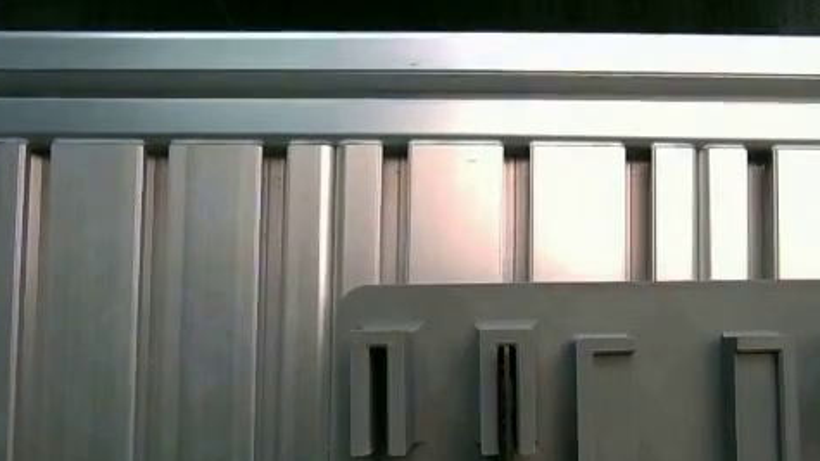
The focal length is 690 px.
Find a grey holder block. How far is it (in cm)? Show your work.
Pixel: (756, 361)
Edges: (725, 434), (798, 432)
Apparent span = √((798 - 725)² + (434 - 432)²) = 73 px
Physical span ≈ 2.0 cm
Distance = focal length · physical span / apparent span = 690 · 2.0 / 73 = 18.9 cm
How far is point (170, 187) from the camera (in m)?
0.222
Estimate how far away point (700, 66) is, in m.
0.222
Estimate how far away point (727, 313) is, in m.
0.213
